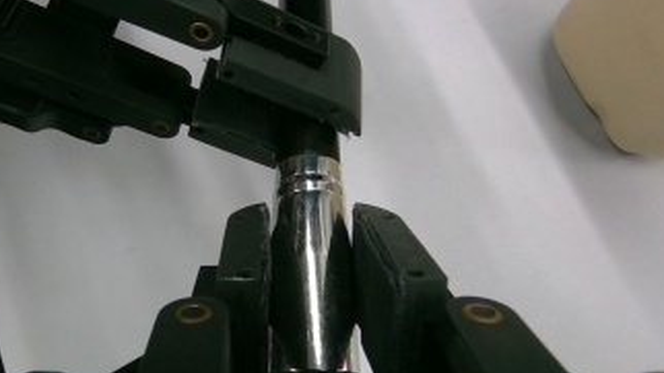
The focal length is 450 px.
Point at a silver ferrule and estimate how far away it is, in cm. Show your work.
Location: (310, 301)
Edge pixels: (312, 155), (312, 369)
Size in the image = 369 - 155 = 214 px
Physical size: about 4.1 cm
Distance = focal length * physical size / size in the image = 450 * 4.1 / 214 = 8.6 cm
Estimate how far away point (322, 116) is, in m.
0.094
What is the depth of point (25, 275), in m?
0.210
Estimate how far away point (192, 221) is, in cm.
21.0
